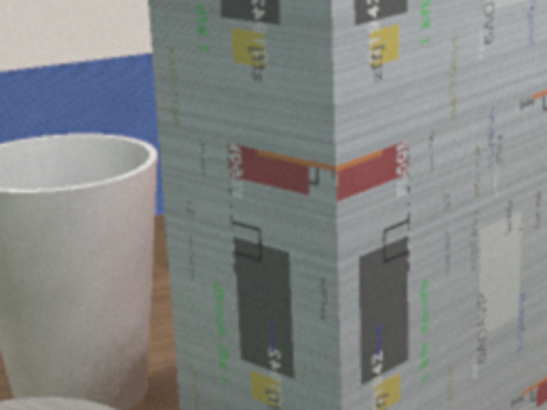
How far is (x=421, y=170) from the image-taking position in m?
0.286

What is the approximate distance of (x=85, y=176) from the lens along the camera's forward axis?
0.597m

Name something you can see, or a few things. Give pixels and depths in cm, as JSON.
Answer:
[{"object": "cup", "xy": [66, 261], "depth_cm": 52.8}]

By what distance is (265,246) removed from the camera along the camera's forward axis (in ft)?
0.934

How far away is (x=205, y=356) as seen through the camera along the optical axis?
1.014 ft

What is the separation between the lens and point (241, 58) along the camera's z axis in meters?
0.275

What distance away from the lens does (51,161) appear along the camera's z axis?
595mm

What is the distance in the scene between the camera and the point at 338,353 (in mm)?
277
